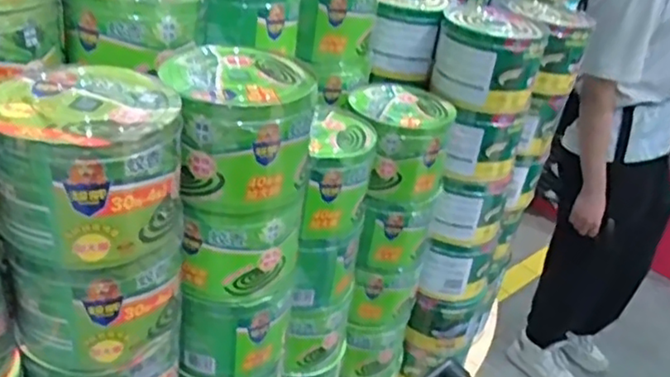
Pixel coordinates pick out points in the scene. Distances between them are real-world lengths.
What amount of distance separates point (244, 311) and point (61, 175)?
261 millimetres

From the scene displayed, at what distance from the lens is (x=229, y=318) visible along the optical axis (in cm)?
63.2

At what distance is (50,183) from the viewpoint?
424 mm

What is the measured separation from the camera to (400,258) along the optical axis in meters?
0.859

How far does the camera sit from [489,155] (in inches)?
34.94

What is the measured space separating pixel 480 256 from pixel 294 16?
1.560 ft

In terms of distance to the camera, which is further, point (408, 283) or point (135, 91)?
point (408, 283)

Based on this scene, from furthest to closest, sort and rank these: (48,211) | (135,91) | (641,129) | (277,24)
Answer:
(641,129), (277,24), (135,91), (48,211)

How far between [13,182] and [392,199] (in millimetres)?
473

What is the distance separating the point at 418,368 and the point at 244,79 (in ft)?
2.281

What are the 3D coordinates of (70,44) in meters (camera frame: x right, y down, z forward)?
(-0.246, -0.134, 0.604)

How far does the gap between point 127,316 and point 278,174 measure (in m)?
0.166

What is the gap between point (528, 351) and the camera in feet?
7.817

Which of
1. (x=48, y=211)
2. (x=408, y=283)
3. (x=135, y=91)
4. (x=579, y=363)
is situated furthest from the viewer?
(x=579, y=363)

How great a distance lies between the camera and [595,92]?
163.0 centimetres

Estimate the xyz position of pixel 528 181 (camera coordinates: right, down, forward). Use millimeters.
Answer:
(316, -11, 1058)

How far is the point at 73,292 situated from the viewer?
477 millimetres

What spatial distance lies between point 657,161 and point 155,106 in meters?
1.733

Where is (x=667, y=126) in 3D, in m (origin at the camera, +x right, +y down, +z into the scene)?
(0.910, -0.171, 1.781)

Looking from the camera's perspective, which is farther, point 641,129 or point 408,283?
point 641,129

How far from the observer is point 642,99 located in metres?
1.659

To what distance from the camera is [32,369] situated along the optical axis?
21.07 inches

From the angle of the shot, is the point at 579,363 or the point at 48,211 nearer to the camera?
the point at 48,211
